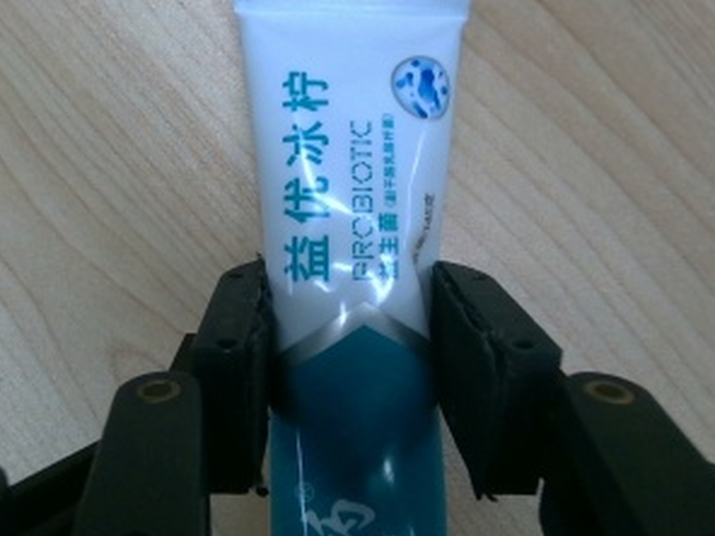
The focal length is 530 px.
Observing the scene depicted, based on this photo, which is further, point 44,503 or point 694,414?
point 694,414

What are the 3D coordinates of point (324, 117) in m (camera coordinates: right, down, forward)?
(-0.005, -0.024, 0.083)

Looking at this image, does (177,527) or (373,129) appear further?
(373,129)

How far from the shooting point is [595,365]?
120mm

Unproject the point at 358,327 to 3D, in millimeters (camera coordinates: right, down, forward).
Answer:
(0, 9, 82)

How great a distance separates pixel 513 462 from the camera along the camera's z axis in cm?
7.3

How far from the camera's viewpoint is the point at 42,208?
0.343 feet

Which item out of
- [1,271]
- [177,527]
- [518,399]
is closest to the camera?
[177,527]

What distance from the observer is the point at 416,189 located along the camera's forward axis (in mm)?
86

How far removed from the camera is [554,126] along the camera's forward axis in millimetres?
118

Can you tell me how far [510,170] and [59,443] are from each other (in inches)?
4.47

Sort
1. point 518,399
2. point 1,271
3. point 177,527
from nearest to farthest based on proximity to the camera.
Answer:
point 177,527 → point 518,399 → point 1,271

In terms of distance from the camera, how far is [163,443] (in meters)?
0.06

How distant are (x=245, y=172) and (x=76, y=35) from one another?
0.150 feet

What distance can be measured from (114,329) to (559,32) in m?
0.12

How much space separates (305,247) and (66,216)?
58 mm

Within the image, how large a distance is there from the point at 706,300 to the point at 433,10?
0.09 meters

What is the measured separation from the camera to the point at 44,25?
0.341 feet

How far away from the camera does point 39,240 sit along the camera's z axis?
10.5cm

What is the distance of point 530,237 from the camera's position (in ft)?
0.39

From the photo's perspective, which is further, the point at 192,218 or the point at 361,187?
the point at 192,218

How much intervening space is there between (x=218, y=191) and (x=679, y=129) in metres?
0.10

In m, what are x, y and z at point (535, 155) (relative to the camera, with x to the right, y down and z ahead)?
(0.038, -0.024, 0.118)
